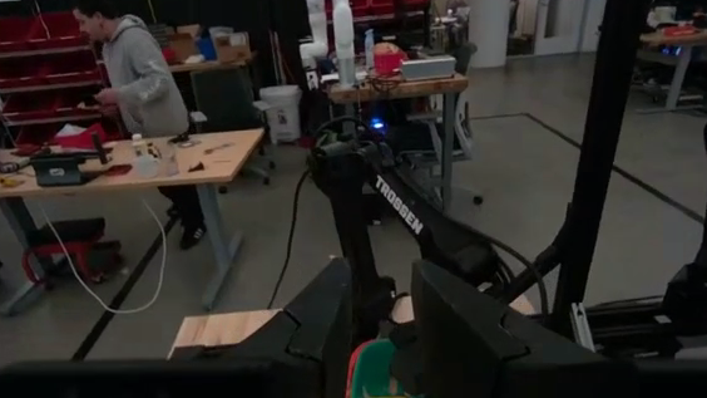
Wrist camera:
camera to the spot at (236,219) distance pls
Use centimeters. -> 325
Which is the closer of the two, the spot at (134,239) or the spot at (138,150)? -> spot at (138,150)
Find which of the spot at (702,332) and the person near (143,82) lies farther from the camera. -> person near (143,82)
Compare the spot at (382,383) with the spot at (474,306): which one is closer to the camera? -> spot at (474,306)
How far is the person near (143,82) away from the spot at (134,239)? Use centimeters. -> 134
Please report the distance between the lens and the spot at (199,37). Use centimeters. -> 440
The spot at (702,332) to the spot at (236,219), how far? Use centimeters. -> 296
